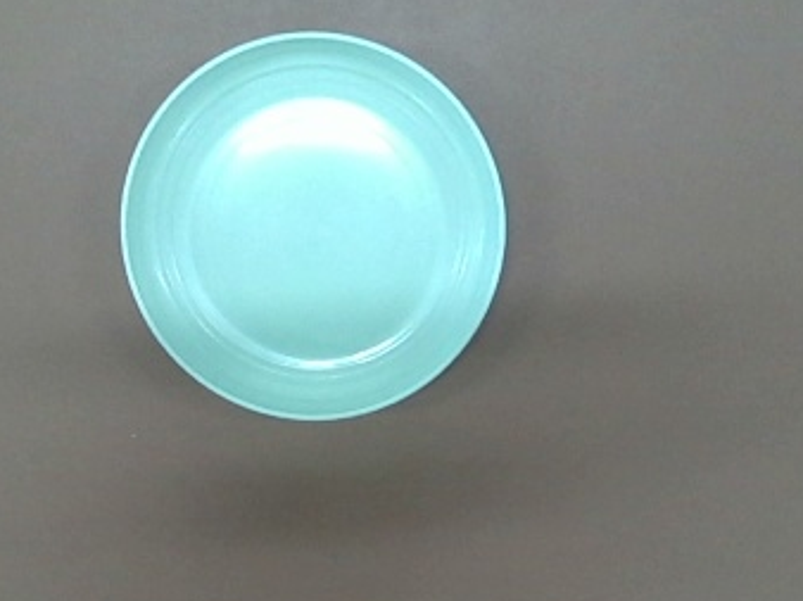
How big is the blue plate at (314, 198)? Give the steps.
Actual size ≈ 19.6 cm
Edge pixels: (313, 34), (313, 419)
Size in the image = 419 - 34 = 385 px
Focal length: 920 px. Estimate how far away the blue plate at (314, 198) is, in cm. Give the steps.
Depth = focal length * actual size / size in the image = 920 * 19.6 / 385 = 46.8 cm
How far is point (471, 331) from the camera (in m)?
0.48
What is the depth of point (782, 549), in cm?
52.8
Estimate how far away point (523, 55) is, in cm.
47.1
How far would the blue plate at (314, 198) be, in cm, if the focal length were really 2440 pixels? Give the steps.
Depth = focal length * actual size / size in the image = 2440 * 19.6 / 385 = 124.2 cm
